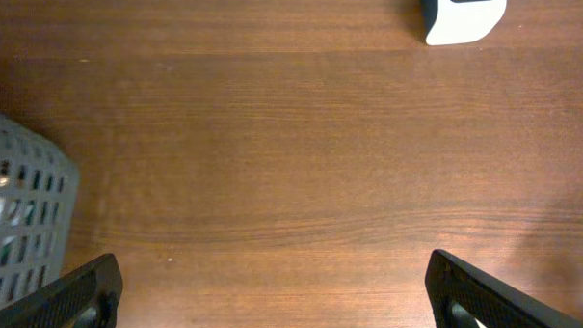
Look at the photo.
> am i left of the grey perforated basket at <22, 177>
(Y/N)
N
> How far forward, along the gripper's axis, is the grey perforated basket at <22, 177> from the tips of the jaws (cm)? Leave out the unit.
19.5
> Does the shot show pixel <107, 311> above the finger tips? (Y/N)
N
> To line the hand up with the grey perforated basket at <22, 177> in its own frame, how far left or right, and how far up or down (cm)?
left by 25.0, down by 7.8
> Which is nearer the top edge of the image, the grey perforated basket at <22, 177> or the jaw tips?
the grey perforated basket at <22, 177>
